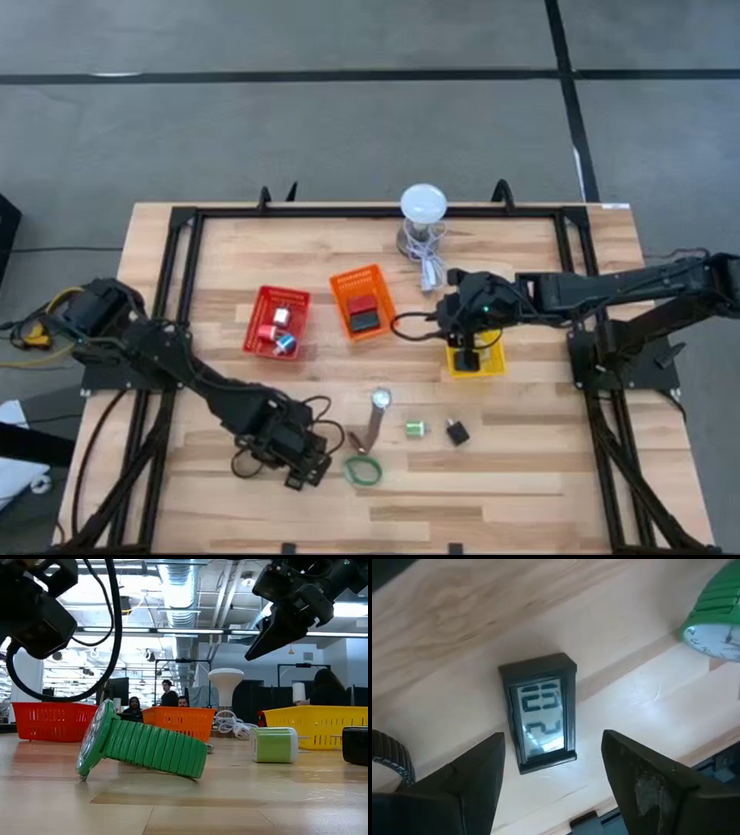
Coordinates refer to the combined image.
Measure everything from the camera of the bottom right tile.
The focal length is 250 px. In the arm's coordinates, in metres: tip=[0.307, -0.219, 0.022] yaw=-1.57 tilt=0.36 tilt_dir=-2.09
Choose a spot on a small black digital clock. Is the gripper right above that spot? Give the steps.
Small black digital clock: pixel (540, 722)
Going straight down, the gripper lands at: (539, 715)
Gap right in the image ≈ 0.000 m
Gap up in the image ≈ -0.005 m
Image right, in the arm's axes = (cos(yaw), sin(yaw)) = (cos(-1.57), sin(-1.57)) = (0.001, -1.000)
Image up, in the arm's axes = (-sin(yaw), cos(yaw)) = (1.000, 0.001)
Move = gap right · image right + gap up · image up = 0.000 · (0.001, -1.000) + (-0.005) · (1.000, 0.001) = (-0.005, 0.000) m
Goal = tip + move = (0.307, -0.219) + (-0.005, 0.000) = (0.302, -0.219) m
Length of the move = √((-0.005)² + 0.000²) = 0.005 m
Lined up (within 0.02 m)? 0.005 < 0.02, so yes
